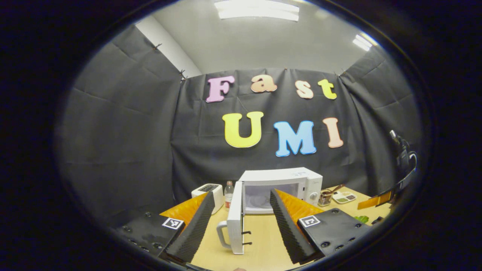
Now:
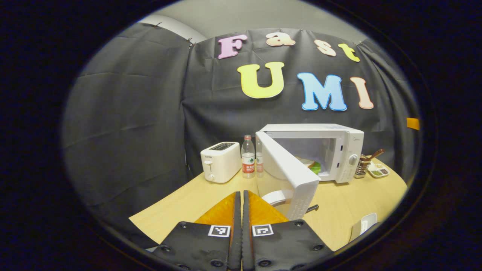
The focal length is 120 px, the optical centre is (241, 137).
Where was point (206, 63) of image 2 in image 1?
[195, 105]
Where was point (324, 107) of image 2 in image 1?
[295, 152]
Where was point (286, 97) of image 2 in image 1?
[263, 145]
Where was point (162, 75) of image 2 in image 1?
[155, 114]
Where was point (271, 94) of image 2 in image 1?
[250, 144]
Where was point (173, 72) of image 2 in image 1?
[165, 111]
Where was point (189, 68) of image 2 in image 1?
[178, 107]
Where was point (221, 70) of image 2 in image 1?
[207, 114]
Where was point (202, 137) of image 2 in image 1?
[188, 176]
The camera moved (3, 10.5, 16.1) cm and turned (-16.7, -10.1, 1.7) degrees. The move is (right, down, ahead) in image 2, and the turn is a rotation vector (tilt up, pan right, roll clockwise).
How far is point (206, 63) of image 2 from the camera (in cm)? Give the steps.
Same point in image 1: (195, 105)
Lens distortion: too large to triangulate
Depth by eye: about 86.7 cm
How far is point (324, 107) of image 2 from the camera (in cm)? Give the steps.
Same point in image 1: (295, 152)
Lens distortion: too large to triangulate
Depth by eye: about 67.4 cm
